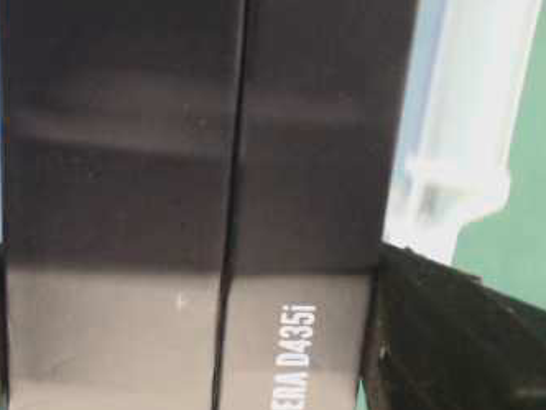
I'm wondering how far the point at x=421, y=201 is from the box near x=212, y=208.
14.8 cm
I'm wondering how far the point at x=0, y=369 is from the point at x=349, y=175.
5.3 cm
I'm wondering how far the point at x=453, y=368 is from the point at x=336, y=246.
3.4 cm
